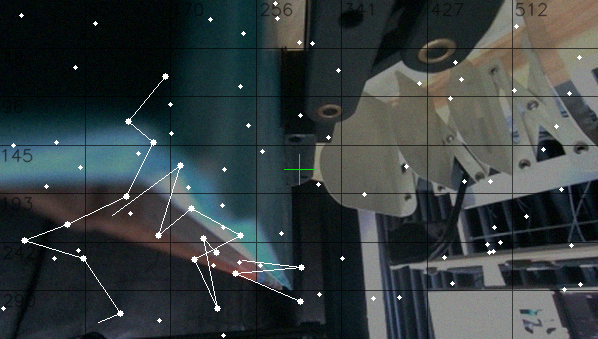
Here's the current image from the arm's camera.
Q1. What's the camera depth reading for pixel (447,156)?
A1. Roughly 0.36 m.

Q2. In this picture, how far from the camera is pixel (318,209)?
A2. Roughly 1.80 m.

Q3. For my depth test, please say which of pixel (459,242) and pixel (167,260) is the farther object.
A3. Pixel (459,242).

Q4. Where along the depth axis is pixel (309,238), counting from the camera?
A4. Roughly 1.71 m.

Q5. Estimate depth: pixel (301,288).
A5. Roughly 1.60 m.

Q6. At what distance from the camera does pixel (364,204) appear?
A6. Roughly 0.36 m.

